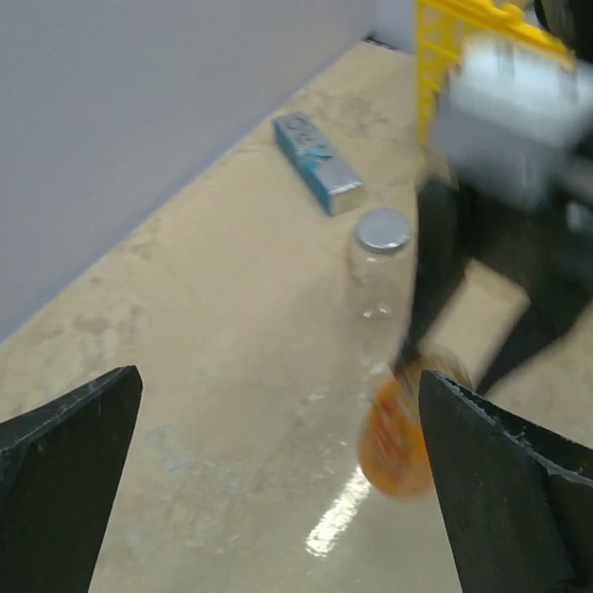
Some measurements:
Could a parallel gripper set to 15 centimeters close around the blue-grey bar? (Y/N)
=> Y
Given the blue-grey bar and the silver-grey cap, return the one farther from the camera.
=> The blue-grey bar
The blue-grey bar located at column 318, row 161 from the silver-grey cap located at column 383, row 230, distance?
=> 23.4 centimeters
